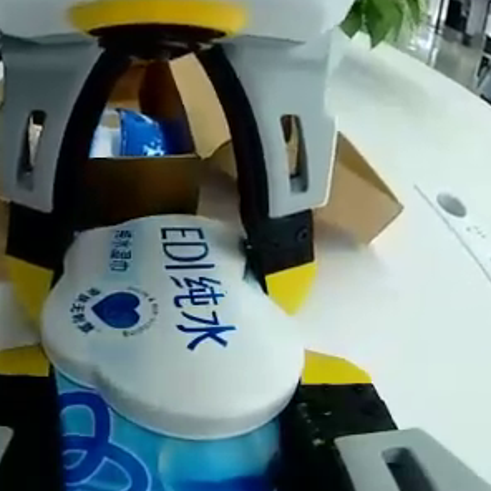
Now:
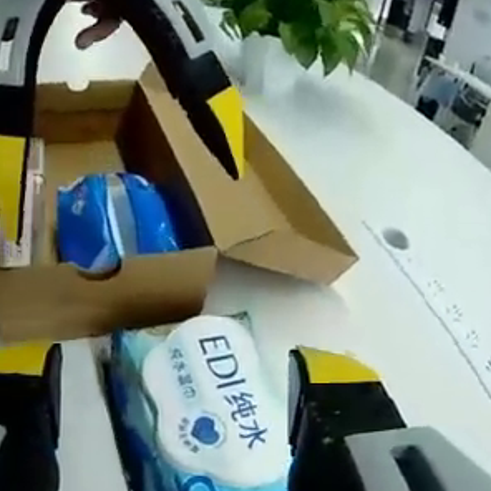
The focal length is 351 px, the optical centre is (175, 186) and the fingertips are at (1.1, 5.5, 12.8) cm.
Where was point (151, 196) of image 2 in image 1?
[148, 125]
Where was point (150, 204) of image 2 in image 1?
[143, 129]
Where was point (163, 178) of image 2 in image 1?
[167, 112]
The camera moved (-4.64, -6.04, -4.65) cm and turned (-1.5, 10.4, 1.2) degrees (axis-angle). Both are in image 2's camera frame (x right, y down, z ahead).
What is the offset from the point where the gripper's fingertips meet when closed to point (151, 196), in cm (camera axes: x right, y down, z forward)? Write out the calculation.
In image 1: (148, 125)
Lens distortion: small
Without the rotation = (148, 125) rotated by (1.5, -10.4, -1.2) degrees = (81, 115)
Shift in y = 115 − 196 = -81 px
Pixels from centre = 115 − 186 = -71 px
Depth = (focal length × move down − pixels from centre × move ahead) ÷ shift = (351 × (-6.04) − (-71) × (-4.65)) ÷ (-81) = (-2120.04 − 330.15) ÷ (-81) = -2450.19 ÷ (-81) = 30.2 cm
Right of the camera = (x − centre x) × depth ÷ focal length = (151 − 175) × 30.2 ÷ 351 = -2.1 cm
Down from the camera = (y − centre y) × depth ÷ focal length = (196 − 186) × 30.2 ÷ 351 = 0.9 cm
From the fingertips = (right, down, depth) − fingertips = (-2.1, 0.9, 30.2) − (1.1, 5.5, 12.8) = (-3.2, -4.6, 17.4) cm
Between the fingers? no
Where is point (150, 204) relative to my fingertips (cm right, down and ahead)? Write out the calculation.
In image 1: (143, 129)
Lens distortion: small
Without the rotation = (143, 129) rotated by (1.5, -10.4, -1.2) degrees = (75, 119)
Shift in y = 119 − 204 = -85 px
Pixels from centre = 119 − 186 = -67 px
Depth = (focal length × move down − pixels from centre × move ahead) ÷ shift = (351 × (-6.04) − (-67) × (-4.65)) ÷ (-85) = (-2120.04 − 311.55) ÷ (-85) = -2431.59 ÷ (-85) = 28.6 cm
Right of the camera = (x − centre x) × depth ÷ focal length = (150 − 175) × 28.6 ÷ 351 = -2.0 cm
Down from the camera = (y − centre y) × depth ÷ focal length = (204 − 186) × 28.6 ÷ 351 = 1.5 cm
From the fingertips = (right, down, depth) − fingertips = (-2.0, 1.5, 28.6) − (1.1, 5.5, 12.8) = (-3.1, -4.0, 15.8) cm
Between the fingers? no
